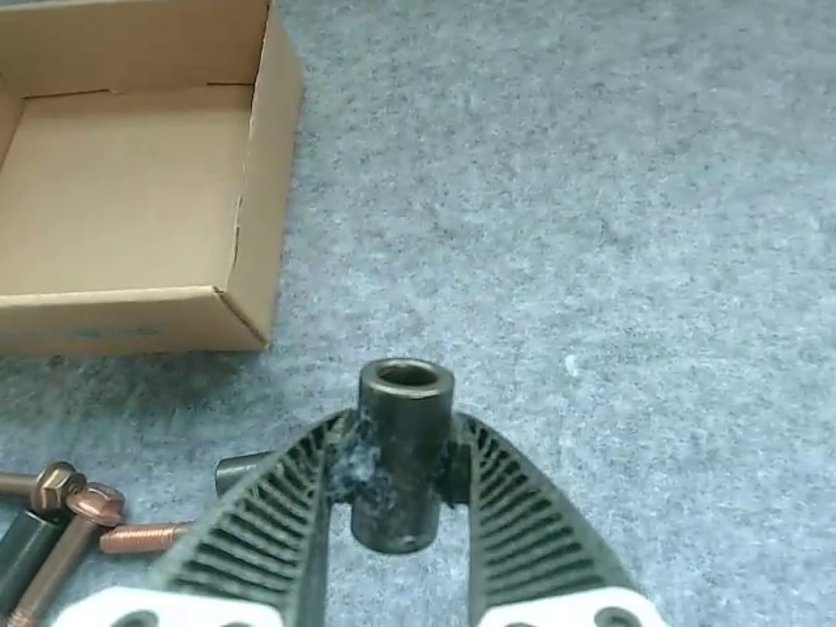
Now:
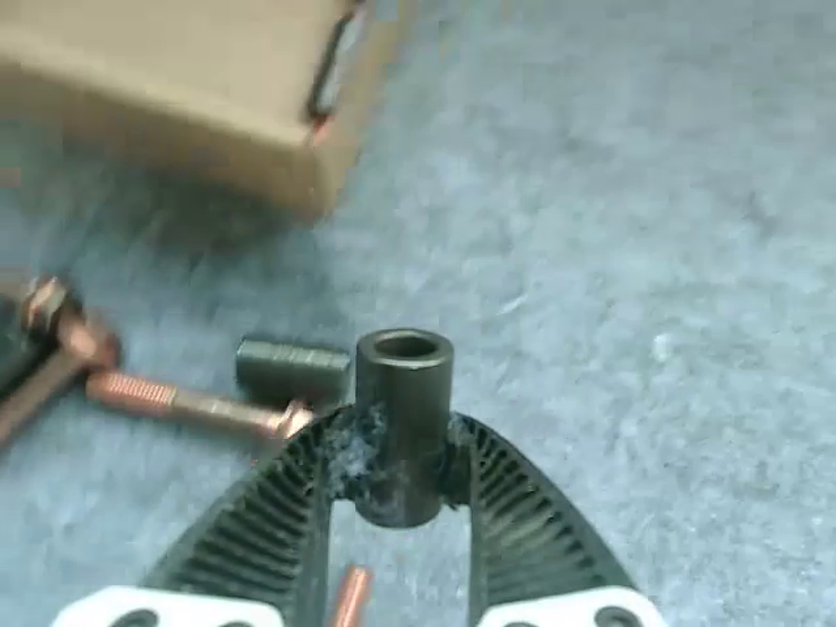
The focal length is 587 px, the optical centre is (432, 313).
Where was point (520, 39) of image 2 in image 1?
[387, 173]
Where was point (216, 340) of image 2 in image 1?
[200, 477]
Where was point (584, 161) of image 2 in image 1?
[463, 243]
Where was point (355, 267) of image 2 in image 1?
[301, 381]
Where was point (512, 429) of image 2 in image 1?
hidden
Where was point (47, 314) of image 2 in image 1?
[57, 488]
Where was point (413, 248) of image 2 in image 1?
[345, 352]
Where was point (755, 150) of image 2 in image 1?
[596, 192]
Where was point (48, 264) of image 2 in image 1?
[54, 457]
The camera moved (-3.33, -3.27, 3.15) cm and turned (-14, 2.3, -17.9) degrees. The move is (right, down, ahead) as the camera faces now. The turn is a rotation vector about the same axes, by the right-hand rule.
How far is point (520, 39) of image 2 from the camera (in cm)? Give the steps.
Same point in image 1: (387, 173)
Lens distortion: small
With the camera's turn undone = (387, 173) rotated by (14, -2.3, 17.9) degrees = (432, -2)
Shift in x = 432 − 520 = -88 px
Pixels from centre = 432 − 432 = 0 px
Depth = (focal length × move right − pixels from centre × move ahead) / shift = (587 × (-3.33) − 0 × 3.15) / (-88) = (-1954.71 − 0) / (-88) = -1954.71 / (-88) = 22.2 cm
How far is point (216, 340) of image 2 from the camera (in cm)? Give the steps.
Same point in image 1: (200, 477)
Lens distortion: small
With the camera's turn undone = (200, 477) rotated by (14, -2.3, 17.9) degrees = (161, 252)
Shift in y = 252 − 340 = -88 px
Pixels from centre = 252 − 313 = -61 px
Depth = (focal length × move down − pixels from centre × move ahead) / shift = (587 × (-3.27) − (-61) × 3.15) / (-88) = (-1919.49 − (-192.15)) / (-88) = -1727.34 / (-88) = 19.6 cm
